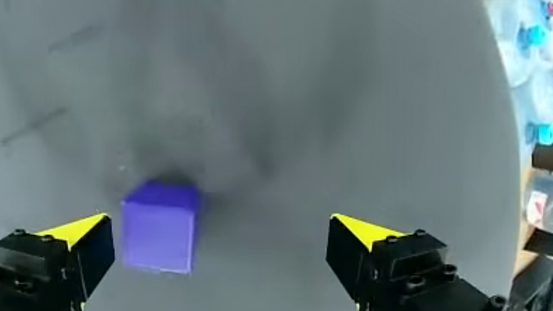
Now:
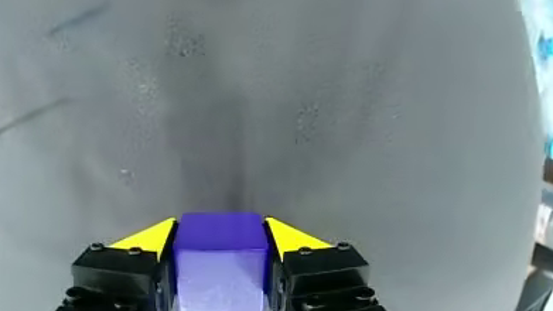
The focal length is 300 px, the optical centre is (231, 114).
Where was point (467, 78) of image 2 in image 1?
[434, 72]
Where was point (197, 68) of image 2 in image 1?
[183, 77]
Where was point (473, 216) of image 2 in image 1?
[451, 201]
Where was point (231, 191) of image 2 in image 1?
[219, 185]
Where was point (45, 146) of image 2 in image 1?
[50, 153]
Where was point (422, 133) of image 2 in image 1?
[392, 125]
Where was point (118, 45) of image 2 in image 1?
[112, 60]
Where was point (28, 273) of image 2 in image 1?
hidden
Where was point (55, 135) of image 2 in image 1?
[59, 142]
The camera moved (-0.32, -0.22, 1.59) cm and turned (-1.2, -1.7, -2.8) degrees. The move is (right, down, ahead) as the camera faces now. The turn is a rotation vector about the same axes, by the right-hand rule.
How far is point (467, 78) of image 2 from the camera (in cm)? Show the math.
Same point in image 1: (434, 72)
Lens distortion: too large to triangulate
Estimated depth ~ 11.8 cm
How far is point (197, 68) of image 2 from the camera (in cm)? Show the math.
Same point in image 1: (183, 77)
Lens distortion: small
With the camera's turn undone = (183, 77) rotated by (1.2, 1.7, 2.8) degrees = (194, 69)
Disparity in x = 194 - 197 = -3 px, too small to triangulate
Estimated depth ~ 12.0 cm
